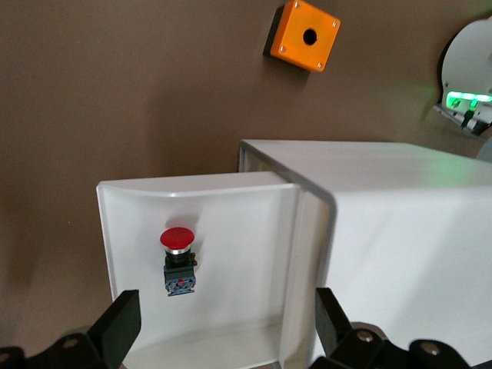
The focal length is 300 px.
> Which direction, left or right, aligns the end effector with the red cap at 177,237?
Left
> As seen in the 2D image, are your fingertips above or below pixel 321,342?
Above
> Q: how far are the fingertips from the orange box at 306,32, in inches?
15 inches
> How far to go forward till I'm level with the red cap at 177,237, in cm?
18 centimetres
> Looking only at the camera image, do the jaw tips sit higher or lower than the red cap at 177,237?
Lower
